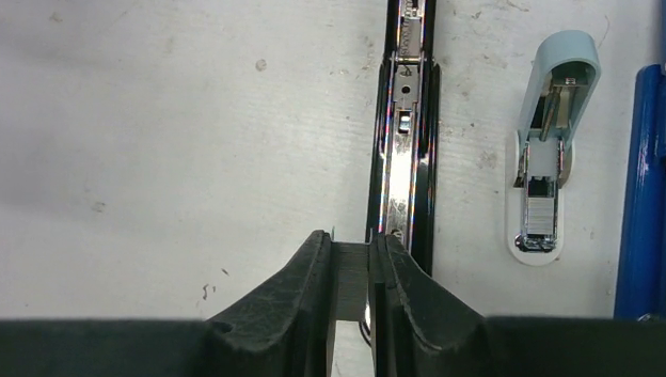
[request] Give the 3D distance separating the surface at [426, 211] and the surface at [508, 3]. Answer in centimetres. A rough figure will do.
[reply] Just about 12 centimetres.
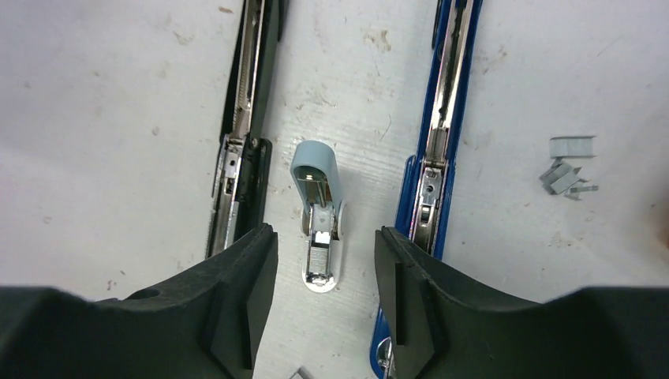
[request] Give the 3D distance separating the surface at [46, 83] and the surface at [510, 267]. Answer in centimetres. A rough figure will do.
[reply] Just about 40 centimetres.
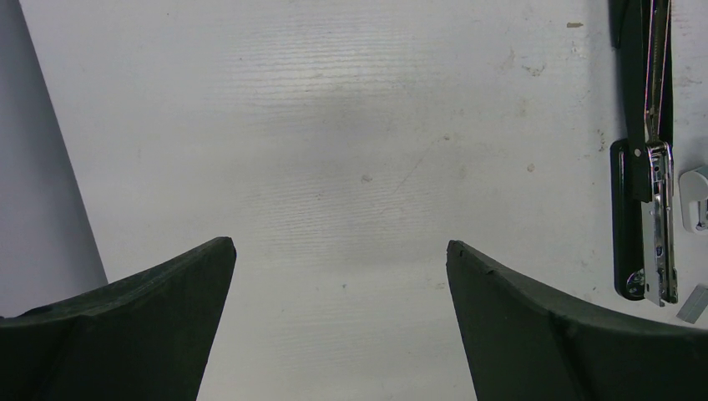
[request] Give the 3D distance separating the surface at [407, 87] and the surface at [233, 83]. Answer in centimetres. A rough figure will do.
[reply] Just about 13 centimetres.
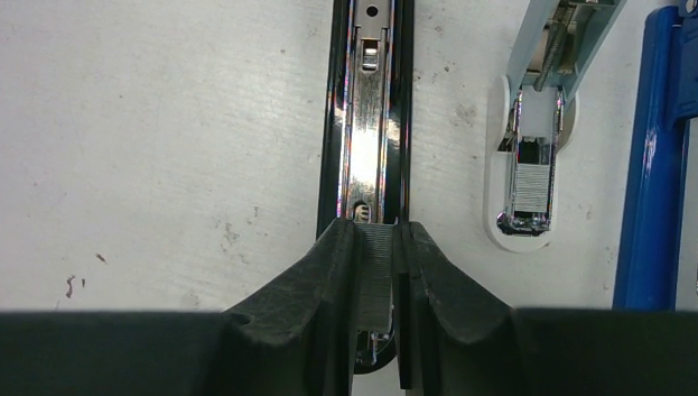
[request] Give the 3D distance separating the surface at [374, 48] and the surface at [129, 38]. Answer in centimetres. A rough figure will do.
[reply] Just about 10 centimetres.
